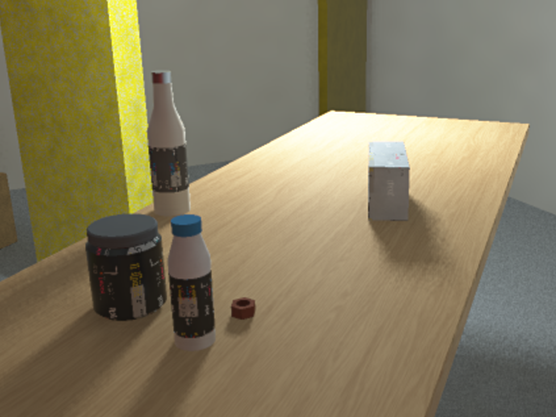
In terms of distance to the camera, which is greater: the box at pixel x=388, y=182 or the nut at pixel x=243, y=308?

box

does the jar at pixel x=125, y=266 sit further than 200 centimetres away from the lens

No

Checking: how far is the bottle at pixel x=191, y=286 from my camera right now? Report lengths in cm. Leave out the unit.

65

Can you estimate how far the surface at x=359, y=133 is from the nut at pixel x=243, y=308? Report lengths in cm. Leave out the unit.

96

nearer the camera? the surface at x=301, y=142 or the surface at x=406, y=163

surface at x=406, y=163

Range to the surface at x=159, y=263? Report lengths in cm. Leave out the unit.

74

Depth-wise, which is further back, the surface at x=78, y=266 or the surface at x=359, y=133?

surface at x=359, y=133

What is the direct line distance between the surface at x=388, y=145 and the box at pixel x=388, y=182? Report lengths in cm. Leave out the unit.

14

